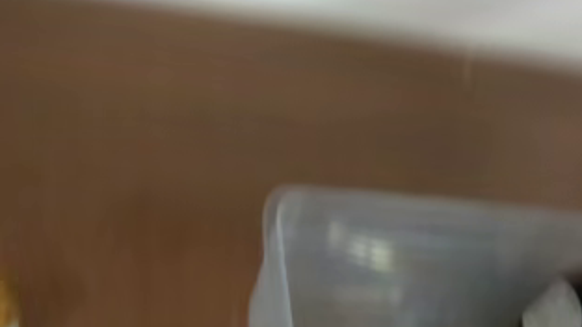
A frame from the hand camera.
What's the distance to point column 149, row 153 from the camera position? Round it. 0.47m.
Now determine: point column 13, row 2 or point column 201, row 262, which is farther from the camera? Point column 13, row 2.
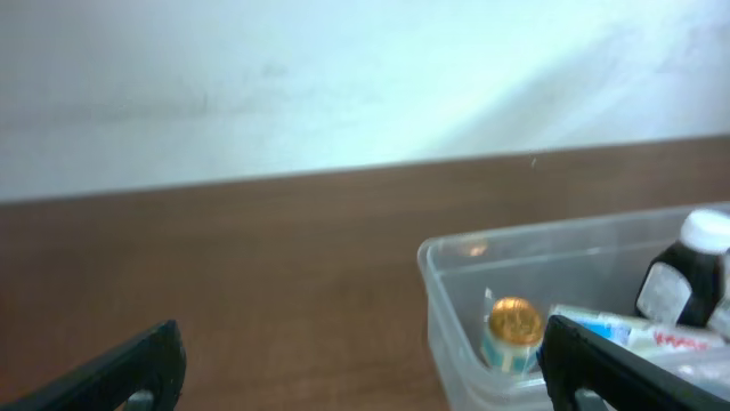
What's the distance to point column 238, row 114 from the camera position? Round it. 0.57m.
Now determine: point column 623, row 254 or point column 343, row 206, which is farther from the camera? Point column 343, row 206.
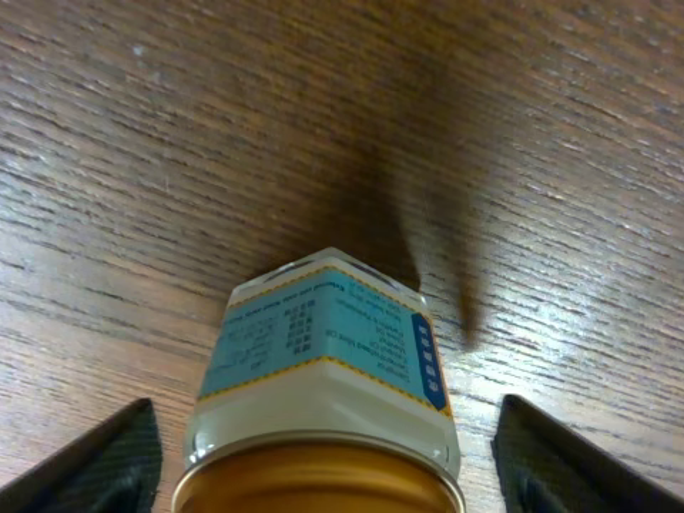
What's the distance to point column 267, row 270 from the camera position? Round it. 0.09m.
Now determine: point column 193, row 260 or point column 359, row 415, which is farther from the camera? Point column 193, row 260.
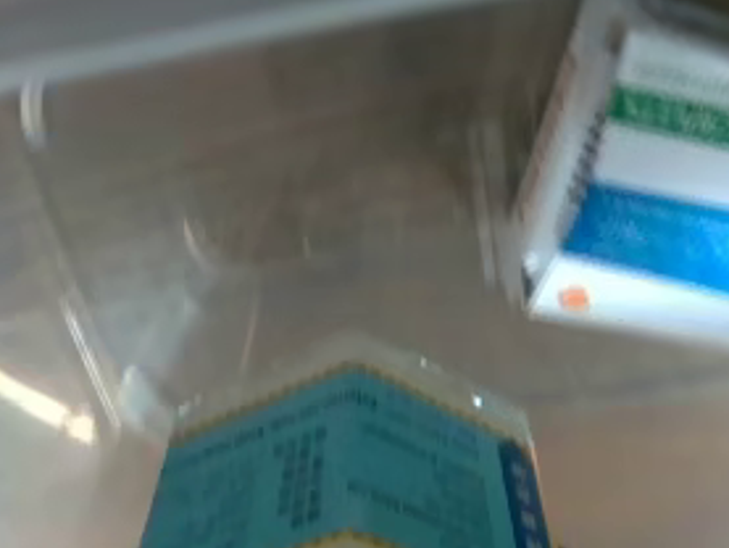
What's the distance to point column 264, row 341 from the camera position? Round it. 0.19m.
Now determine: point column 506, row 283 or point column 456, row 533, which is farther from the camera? Point column 506, row 283.
